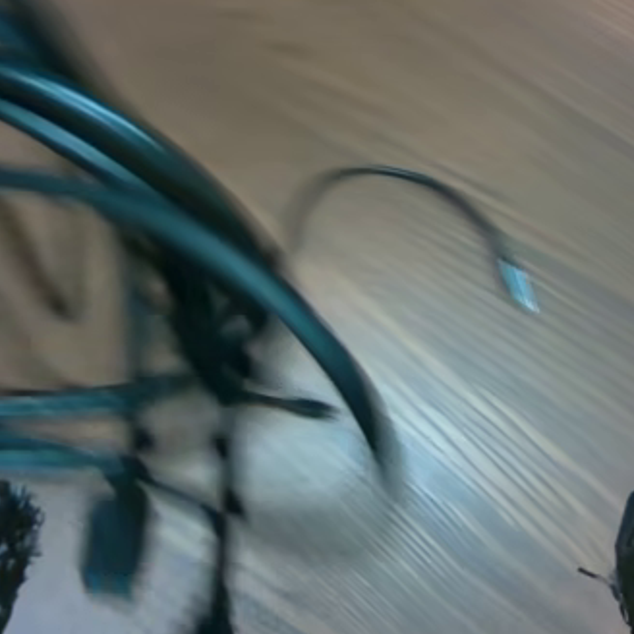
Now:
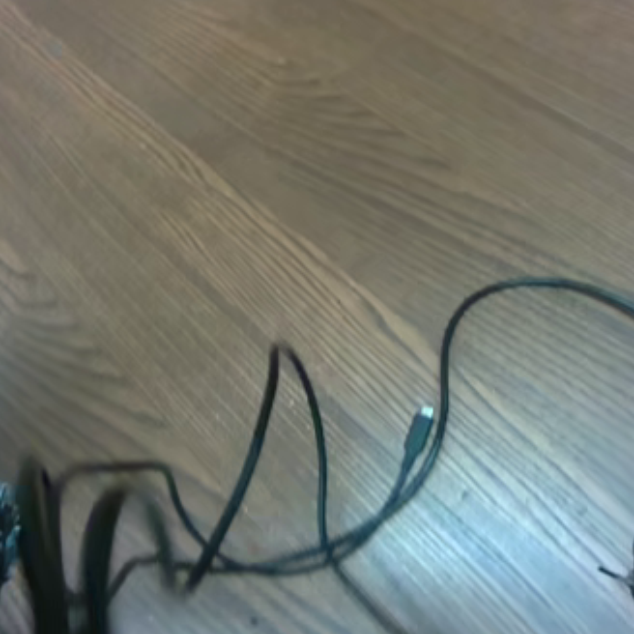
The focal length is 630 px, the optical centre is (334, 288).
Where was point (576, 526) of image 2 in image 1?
[413, 397]
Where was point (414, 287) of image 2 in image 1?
[266, 171]
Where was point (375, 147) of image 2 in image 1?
[229, 25]
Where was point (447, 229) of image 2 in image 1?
[301, 113]
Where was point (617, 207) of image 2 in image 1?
[466, 99]
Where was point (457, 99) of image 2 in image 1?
out of view
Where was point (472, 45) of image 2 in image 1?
out of view
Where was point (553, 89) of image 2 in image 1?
out of view
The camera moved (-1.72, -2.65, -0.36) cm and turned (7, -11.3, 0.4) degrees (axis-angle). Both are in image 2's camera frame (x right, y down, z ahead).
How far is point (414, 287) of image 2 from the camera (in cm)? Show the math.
Same point in image 1: (266, 171)
Lens distortion: small
Corrected for the turn = (266, 171) rotated by (-7, 11.3, -0.4) degrees = (390, 250)
Disparity in y = 250 - 287 = -37 px
Pixels from centre = 250 - 288 = -38 px
Depth = (focal length * move down - pixels from centre * move ahead) / disparity = (630 * (-2.65) - (-38) * (-0.36)) / (-37) = (-1669.5 - 13.68) / (-37) = -1683.18 / (-37) = 45.5 cm
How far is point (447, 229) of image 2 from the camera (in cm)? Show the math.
Same point in image 1: (301, 113)
Lens distortion: small
Corrected for the turn = (301, 113) rotated by (-7, 11.3, -0.4) degrees = (424, 192)
Disparity in y = 192 - 229 = -37 px
Pixels from centre = 192 - 288 = -96 px
Depth = (focal length * move down - pixels from centre * move ahead) / disparity = (630 * (-2.65) - (-96) * (-0.36)) / (-37) = (-1669.5 - 34.56) / (-37) = -1704.06 / (-37) = 46.1 cm
